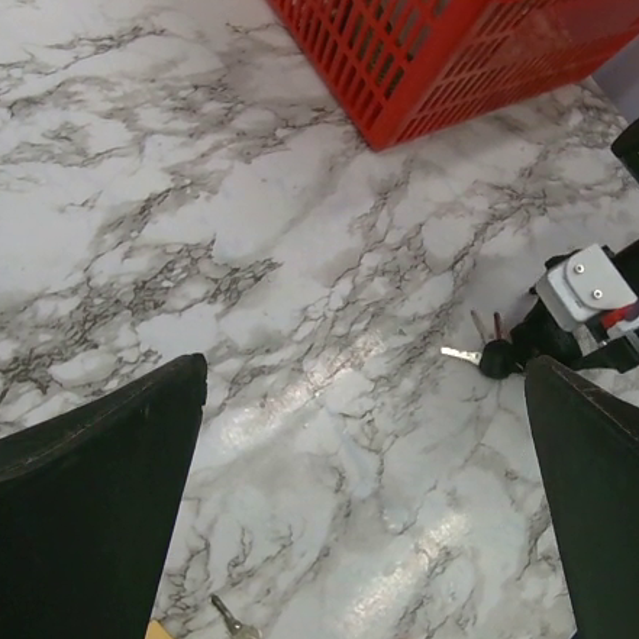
With respect to the gripper tips, the lateral displacement of the key near x=468, y=357 is 3 inches to the right.
Only counting the approach direction, the key near x=468, y=357 is forward of the fingertip plane by 8 inches.
